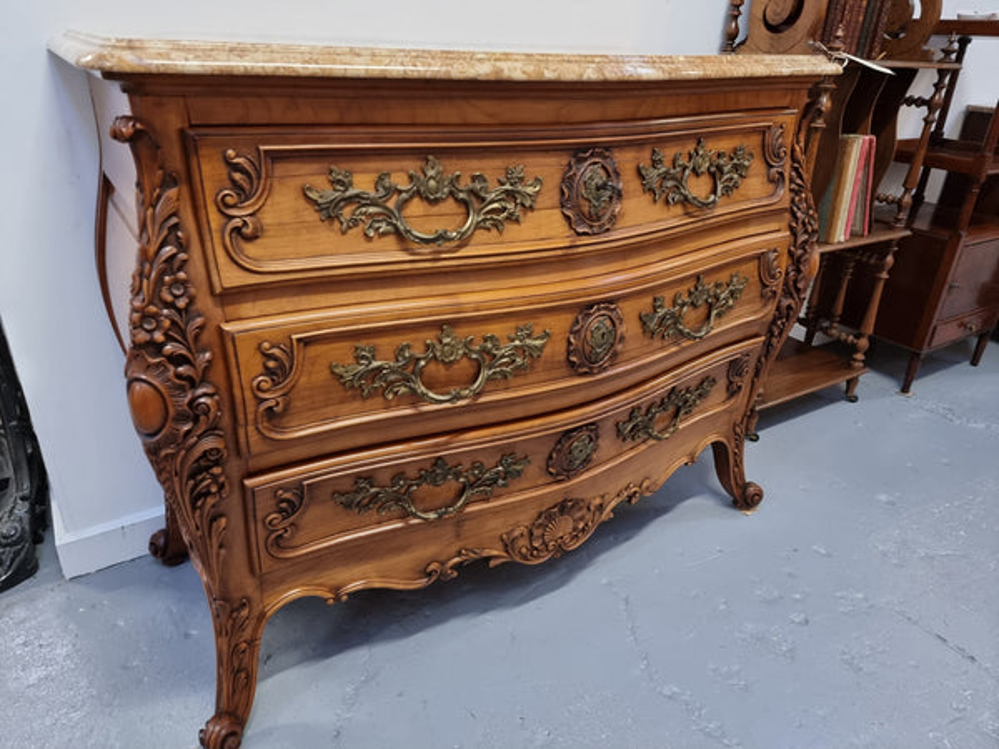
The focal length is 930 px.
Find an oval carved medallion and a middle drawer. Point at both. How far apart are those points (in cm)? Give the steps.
Oval carved medallion: pixel (591, 192), depth ≈ 140.5 cm
Middle drawer: pixel (483, 355), depth ≈ 142.1 cm
Difference across the image ≈ 29.7 cm
Depth difference = 142.1 - 140.5 = 1.6 cm
Straight-line distance = √(difference across the image² + depth difference²) = √(29.7² + 1.6²) = 29.7 cm
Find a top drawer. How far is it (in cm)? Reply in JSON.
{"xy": [468, 192], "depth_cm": 131.1}
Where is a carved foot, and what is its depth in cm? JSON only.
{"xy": [735, 476], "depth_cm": 216.0}
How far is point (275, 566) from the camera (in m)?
1.448
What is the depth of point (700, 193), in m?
1.582
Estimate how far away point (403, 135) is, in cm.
123.8
